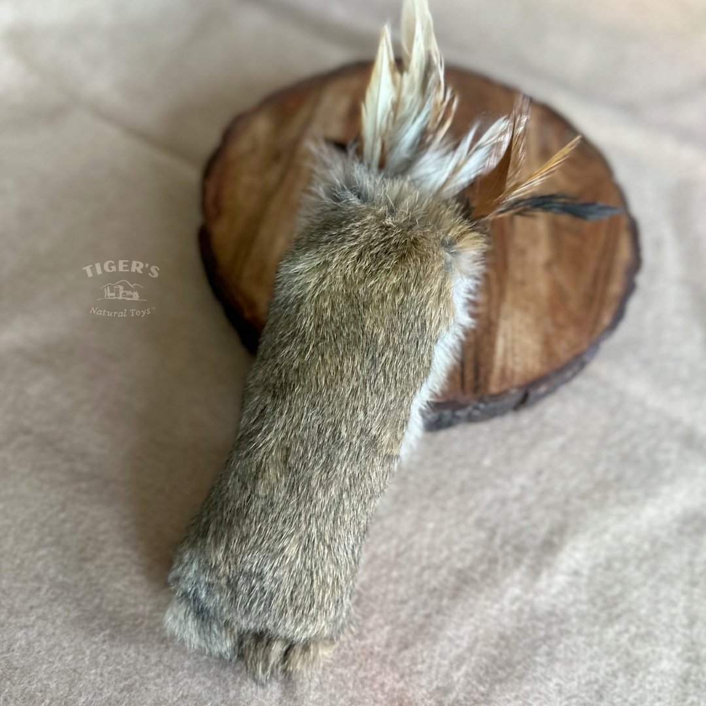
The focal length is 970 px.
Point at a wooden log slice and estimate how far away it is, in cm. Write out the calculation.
Pixel: (523, 257)
Opposite edges: (210, 161), (623, 310)
Span in pixels = √((623 - 210)² + (310 - 161)²) = 439 px
Real span ≈ 23.1 cm
Distance from the camera = focal length · real span / span in pixels = 970 · 23.1 / 439 = 51.0 cm
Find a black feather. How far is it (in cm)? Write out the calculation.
Pixel: (559, 206)
Opposite edges: (495, 212), (621, 210)
Span in pixels = √((621 - 495)² + (212 - 210)²) = 126 px
Real span ≈ 5.8 cm
Distance from the camera = focal length · real span / span in pixels = 970 · 5.8 / 126 = 44.7 cm
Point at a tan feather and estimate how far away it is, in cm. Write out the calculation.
Pixel: (379, 102)
Opposite edges: (370, 165), (389, 28)
Span in pixels = √((389 - 370)² + (165 - 28)²) = 138 px
Real span ≈ 6.1 cm
Distance from the camera = focal length · real span / span in pixels = 970 · 6.1 / 138 = 42.9 cm
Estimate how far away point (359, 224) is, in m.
0.40
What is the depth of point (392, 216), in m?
0.41
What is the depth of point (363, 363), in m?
0.39
